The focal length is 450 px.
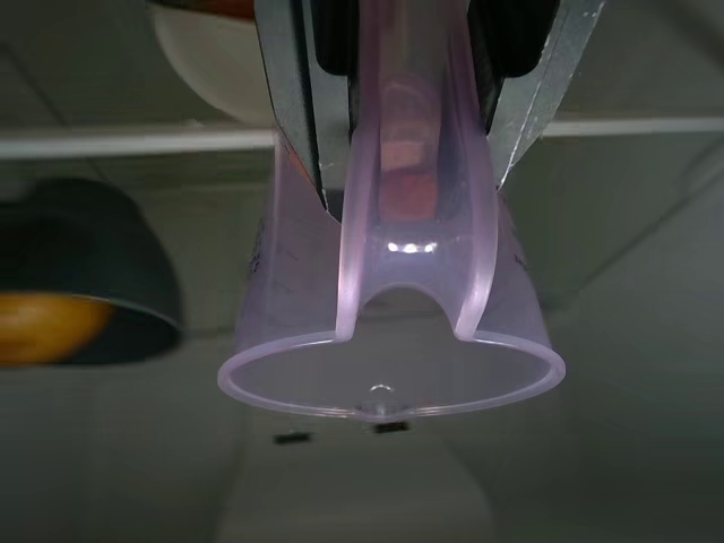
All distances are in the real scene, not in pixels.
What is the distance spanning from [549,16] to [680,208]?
0.280 metres

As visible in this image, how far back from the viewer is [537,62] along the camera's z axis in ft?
0.207

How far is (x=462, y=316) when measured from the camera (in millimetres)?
77

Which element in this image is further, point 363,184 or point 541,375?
point 541,375

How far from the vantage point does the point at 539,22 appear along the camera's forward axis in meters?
0.062

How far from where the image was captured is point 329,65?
63 mm

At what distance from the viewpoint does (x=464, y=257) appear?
7.3 cm

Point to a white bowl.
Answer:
[209,51]

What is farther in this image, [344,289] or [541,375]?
[541,375]

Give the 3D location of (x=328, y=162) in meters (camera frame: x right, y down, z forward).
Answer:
(-0.005, -0.019, 0.075)

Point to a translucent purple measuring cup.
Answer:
[390, 341]

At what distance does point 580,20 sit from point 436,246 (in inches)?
1.48

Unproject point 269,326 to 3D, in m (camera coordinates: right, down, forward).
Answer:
(-0.018, 0.010, 0.092)

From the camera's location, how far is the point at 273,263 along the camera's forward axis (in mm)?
98

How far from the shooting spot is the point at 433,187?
0.077m

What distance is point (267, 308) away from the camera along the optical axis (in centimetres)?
9.4

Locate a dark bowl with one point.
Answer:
[85, 273]
